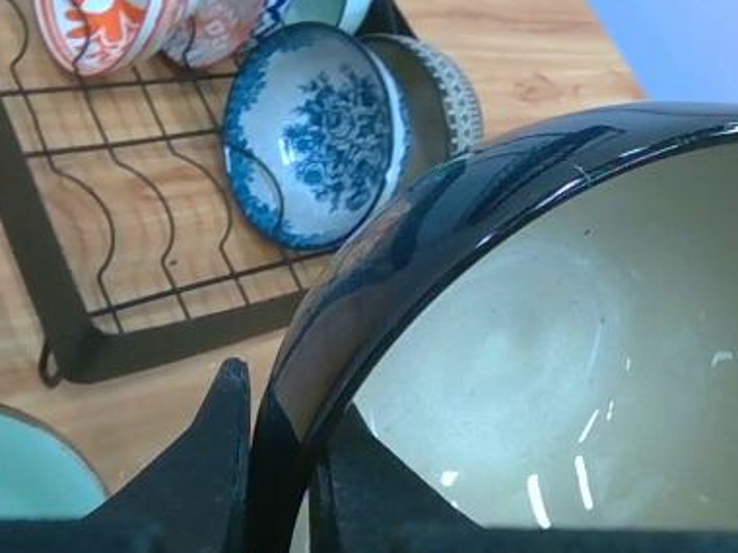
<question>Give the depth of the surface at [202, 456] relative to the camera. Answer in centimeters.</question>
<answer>roughly 9.8 cm</answer>
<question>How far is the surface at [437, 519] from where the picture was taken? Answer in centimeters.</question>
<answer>roughly 8.3 cm</answer>
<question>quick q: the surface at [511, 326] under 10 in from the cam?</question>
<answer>yes</answer>
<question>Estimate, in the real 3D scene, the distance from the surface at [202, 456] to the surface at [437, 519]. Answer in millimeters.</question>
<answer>roughly 30 mm</answer>
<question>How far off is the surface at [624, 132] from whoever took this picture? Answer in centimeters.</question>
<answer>roughly 10.3 cm</answer>
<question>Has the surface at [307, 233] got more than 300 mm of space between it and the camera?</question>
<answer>yes</answer>
